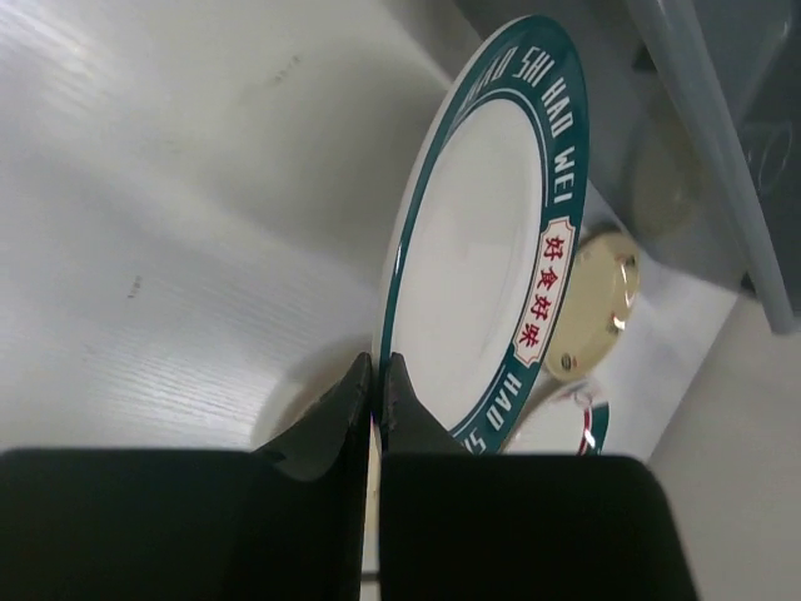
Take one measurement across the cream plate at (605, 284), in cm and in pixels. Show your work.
Real size ≈ 15.1 cm
Edge pixels: (574, 378), (619, 233)
Size in the image = √((619 - 574)² + (378 - 233)²) = 152 px
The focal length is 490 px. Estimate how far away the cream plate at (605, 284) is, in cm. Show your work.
Distance = focal length · real size / size in the image = 490 · 15.1 / 152 = 48.7 cm
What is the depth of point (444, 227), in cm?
20.0
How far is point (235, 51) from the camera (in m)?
0.23
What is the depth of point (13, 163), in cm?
19.3
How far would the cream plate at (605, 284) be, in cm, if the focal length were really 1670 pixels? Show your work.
Distance = focal length · real size / size in the image = 1670 · 15.1 / 152 = 165.9 cm
